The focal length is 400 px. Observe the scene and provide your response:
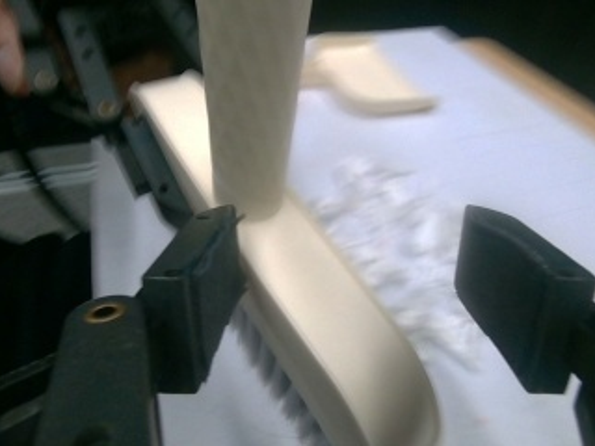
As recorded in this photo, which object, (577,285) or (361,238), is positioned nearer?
(577,285)

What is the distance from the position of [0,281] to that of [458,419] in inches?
12.80

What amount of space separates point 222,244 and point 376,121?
1.180 feet

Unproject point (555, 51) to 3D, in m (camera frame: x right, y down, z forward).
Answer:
(0.842, -0.562, 1.269)

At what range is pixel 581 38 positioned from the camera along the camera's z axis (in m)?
1.246

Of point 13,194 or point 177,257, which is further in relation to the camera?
point 13,194

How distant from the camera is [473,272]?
97 millimetres

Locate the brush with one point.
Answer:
[324,307]

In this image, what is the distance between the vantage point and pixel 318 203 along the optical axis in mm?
321

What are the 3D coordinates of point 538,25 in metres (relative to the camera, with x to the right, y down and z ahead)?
(0.752, -0.618, 1.216)

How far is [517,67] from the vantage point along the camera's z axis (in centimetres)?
57.8

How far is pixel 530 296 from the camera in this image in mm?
77

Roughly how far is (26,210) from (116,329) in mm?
1395

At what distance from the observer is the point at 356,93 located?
452 mm

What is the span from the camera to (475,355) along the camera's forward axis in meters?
0.236

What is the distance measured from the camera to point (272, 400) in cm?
21.3

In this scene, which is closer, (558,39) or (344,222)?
(344,222)
